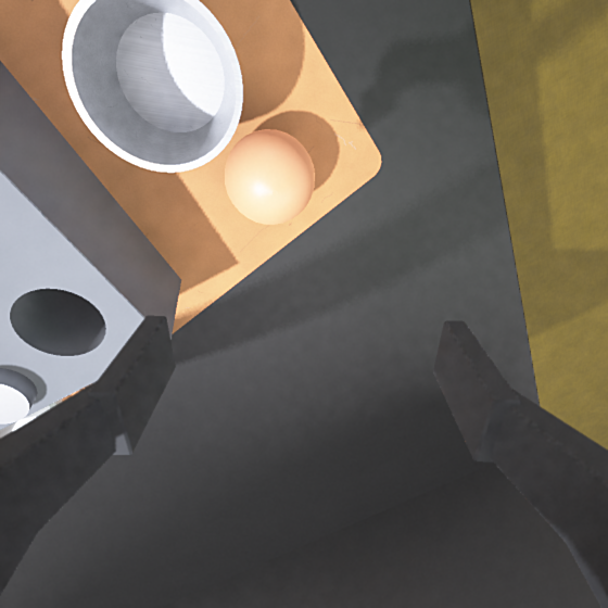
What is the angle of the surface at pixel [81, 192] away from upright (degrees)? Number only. 0
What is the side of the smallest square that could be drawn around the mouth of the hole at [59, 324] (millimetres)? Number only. 48
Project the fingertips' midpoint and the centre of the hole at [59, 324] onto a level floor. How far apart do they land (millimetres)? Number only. 134
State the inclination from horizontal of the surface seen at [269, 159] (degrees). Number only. 38
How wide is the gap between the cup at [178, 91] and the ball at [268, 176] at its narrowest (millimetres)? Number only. 11
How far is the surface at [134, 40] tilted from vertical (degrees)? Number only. 90
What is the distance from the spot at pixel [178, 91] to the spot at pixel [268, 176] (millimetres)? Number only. 76
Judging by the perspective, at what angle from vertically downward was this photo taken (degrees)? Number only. 36
